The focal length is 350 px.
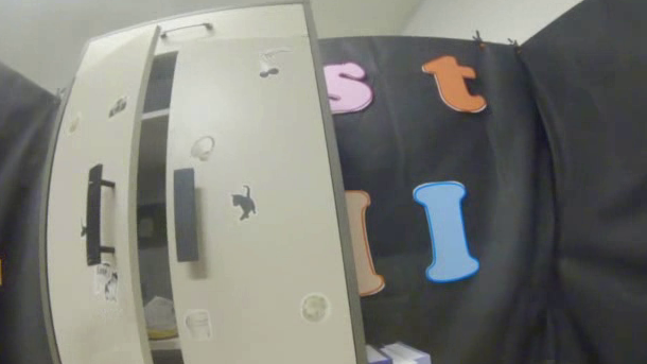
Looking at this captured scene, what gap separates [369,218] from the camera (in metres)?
0.917

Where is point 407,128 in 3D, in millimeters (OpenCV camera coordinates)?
(250, -190, 1006)

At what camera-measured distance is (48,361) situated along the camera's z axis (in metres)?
0.652

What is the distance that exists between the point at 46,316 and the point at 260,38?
27.38 inches

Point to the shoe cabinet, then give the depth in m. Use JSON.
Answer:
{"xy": [199, 28], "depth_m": 0.654}

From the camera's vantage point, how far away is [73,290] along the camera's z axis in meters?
0.396

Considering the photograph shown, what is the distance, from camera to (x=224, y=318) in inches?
16.94

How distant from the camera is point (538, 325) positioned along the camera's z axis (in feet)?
2.778

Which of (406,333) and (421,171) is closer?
(406,333)

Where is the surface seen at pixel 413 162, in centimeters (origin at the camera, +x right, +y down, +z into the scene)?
(25.8, -7.0, 97.0)

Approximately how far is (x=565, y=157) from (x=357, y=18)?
1885 millimetres

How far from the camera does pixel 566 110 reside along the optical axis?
0.905 meters

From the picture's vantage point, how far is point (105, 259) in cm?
38.0

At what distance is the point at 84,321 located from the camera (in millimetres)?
373

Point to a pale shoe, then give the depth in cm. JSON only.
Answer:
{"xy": [162, 317], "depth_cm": 46.6}

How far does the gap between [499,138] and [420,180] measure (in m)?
0.333

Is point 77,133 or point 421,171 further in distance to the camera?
point 421,171

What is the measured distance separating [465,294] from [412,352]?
17.41 inches

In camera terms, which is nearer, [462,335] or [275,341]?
[275,341]
